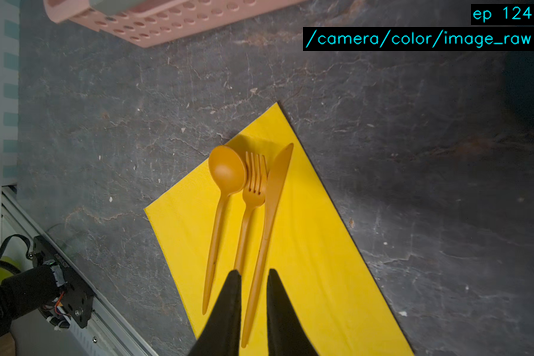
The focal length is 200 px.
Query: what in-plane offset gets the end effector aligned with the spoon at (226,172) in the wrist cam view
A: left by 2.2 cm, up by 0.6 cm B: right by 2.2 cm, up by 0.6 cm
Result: A
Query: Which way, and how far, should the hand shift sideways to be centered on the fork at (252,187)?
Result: right by 0.1 cm
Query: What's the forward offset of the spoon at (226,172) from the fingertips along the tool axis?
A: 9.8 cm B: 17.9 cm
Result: A
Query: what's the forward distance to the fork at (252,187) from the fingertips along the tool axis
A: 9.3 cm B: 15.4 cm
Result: A
